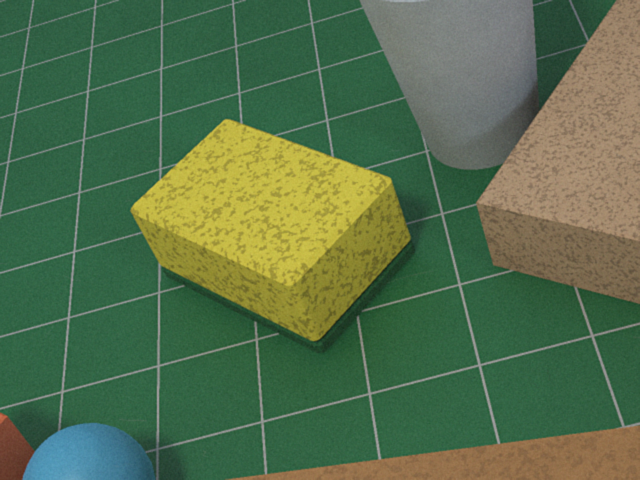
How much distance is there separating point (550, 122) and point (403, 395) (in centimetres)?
11.1

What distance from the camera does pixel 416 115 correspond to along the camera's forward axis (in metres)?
0.471

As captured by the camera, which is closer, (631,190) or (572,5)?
(631,190)

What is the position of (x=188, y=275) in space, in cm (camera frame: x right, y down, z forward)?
(-5.1, 1.4, 46.5)

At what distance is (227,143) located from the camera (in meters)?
0.469

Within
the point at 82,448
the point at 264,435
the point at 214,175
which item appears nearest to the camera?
the point at 82,448

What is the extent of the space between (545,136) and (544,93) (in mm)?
74

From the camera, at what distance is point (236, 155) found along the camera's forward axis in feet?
1.516

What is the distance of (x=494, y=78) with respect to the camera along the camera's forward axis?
441mm

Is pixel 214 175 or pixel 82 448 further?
pixel 214 175

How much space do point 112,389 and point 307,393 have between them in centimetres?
7.8

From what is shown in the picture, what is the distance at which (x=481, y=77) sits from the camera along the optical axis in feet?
1.441

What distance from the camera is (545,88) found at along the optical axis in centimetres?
49.9

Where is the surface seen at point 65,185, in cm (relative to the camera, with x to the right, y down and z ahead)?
(-11.5, -2.5, 54.8)

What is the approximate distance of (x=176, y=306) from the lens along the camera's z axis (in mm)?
472

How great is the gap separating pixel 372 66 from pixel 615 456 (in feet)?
1.274

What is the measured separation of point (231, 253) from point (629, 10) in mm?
181

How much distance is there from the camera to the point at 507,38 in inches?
17.02

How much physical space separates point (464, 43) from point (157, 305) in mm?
156

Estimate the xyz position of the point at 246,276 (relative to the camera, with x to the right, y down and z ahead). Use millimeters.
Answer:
(-26, 13, 426)

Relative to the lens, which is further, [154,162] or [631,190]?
[154,162]

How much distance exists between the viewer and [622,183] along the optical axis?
0.401 m

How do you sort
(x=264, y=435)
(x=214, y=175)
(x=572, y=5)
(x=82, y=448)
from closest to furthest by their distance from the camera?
(x=82, y=448) < (x=264, y=435) < (x=214, y=175) < (x=572, y=5)
